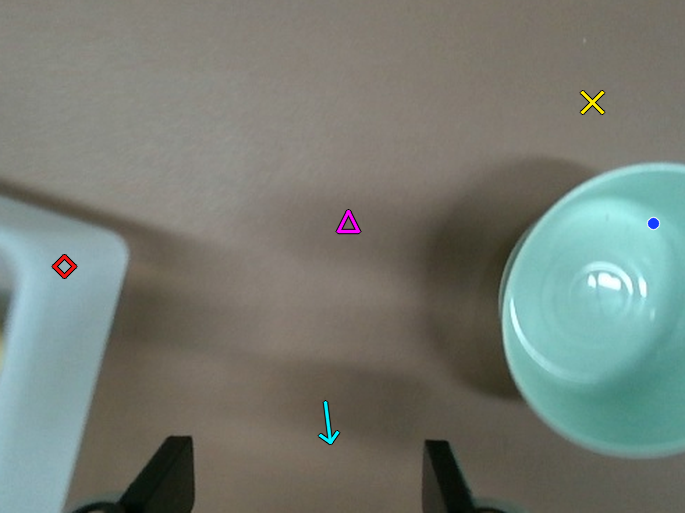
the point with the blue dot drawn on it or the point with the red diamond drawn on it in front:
The point with the red diamond drawn on it.
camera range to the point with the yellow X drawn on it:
0.25 metres.
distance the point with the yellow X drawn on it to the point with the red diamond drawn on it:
0.24 metres.
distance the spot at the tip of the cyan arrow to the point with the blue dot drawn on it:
0.19 metres.
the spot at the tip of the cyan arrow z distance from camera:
0.27 metres.
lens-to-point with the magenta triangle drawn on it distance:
0.26 metres.
